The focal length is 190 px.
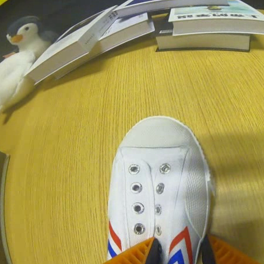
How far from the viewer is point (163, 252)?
104 mm

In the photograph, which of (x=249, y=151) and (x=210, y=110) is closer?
(x=249, y=151)

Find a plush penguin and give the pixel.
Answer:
(13, 65)

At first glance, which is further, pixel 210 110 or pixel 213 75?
pixel 213 75

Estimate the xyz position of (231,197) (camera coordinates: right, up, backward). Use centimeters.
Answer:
(9.1, -6.8, -14.9)

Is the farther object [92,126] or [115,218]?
[92,126]

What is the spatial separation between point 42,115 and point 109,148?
190 mm

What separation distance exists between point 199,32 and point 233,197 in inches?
11.23

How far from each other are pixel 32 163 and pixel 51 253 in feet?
0.518

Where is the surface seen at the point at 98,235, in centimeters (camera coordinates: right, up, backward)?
(-4.3, -12.3, -17.8)

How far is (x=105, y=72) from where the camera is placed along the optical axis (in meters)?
0.331

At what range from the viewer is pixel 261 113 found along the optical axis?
7.21 inches

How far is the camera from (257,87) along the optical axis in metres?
0.205

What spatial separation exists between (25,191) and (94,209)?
0.145 m

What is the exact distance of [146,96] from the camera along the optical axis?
0.258 metres

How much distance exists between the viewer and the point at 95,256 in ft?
0.543

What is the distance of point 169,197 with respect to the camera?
12.2 cm

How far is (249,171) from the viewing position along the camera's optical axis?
155 millimetres
